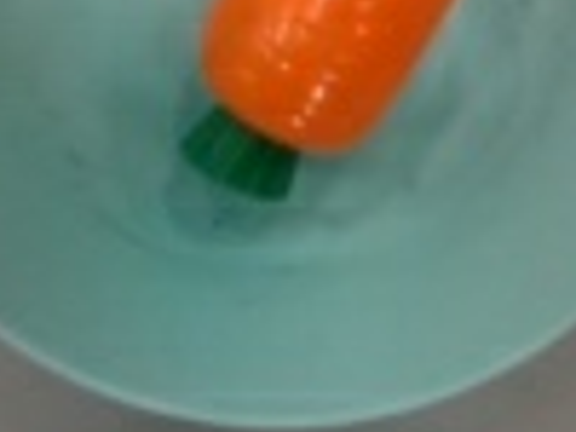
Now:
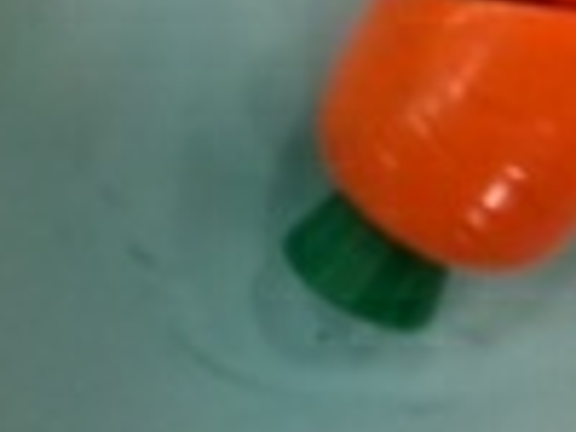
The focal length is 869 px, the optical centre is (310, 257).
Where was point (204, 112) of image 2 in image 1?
[128, 59]
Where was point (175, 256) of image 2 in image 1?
[109, 168]
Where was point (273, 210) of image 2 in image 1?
[183, 132]
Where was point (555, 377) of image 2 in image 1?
[400, 254]
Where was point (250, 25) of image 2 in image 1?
out of view
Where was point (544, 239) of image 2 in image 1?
[361, 131]
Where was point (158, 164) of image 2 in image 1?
[94, 98]
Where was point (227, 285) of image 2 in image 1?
[150, 189]
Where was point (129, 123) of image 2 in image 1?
[72, 68]
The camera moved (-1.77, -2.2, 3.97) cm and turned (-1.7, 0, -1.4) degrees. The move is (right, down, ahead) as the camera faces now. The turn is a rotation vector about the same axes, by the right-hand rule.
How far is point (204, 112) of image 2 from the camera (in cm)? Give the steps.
Same point in image 1: (128, 59)
Lens distortion: small
Corrected for the turn = (128, 59) rotated by (1.7, 0, 1.4) degrees = (132, 27)
Parallax in y = 27 - 112 = -85 px
Pixels from centre = 27 - 257 = -230 px
Depth = (focal length × move down - pixels from centre × move ahead) / parallax = (869 × (-2.2) - (-230) × 3.97) / (-85) = (-1911.8 - (-913.1)) / (-85) = -998.7 / (-85) = 11.7 cm
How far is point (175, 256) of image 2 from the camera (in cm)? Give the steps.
Same point in image 1: (109, 168)
Lens distortion: small
Corrected for the turn = (109, 168) rotated by (1.7, 0, 1.4) degrees = (111, 137)
Parallax in y = 137 - 256 = -119 px
Pixels from centre = 137 - 257 = -120 px
Depth = (focal length × move down - pixels from centre × move ahead) / parallax = (869 × (-2.2) - (-120) × 3.97) / (-119) = (-1911.8 - (-476.4)) / (-119) = -1435.4 / (-119) = 12.1 cm
